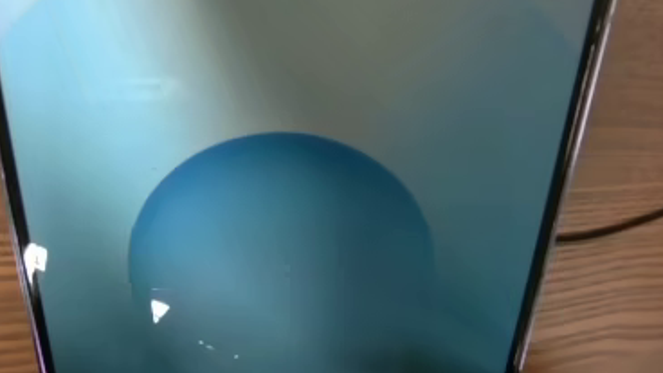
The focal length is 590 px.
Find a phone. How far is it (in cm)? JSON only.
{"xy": [289, 62], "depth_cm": 6.8}
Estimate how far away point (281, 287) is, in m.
0.08
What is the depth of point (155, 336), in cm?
8.1
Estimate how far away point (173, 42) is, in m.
0.07
